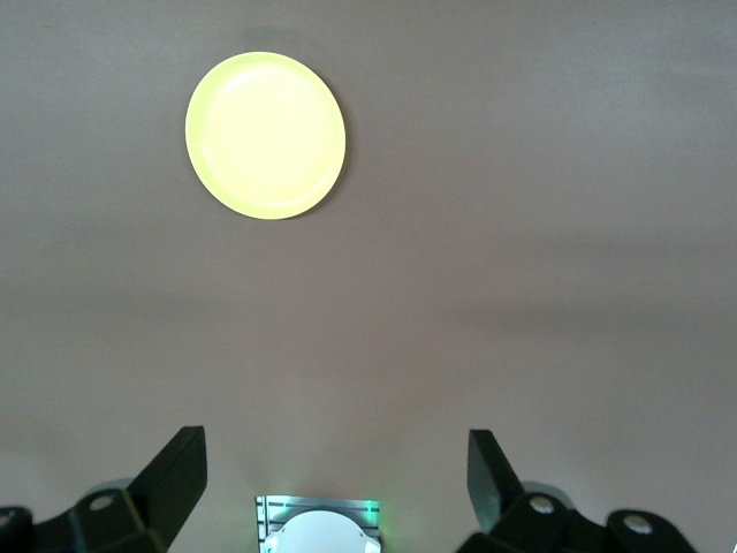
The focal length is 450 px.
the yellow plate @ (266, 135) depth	52.4 cm
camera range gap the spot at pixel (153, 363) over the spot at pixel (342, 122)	12.2 cm
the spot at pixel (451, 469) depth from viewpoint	67.6 cm
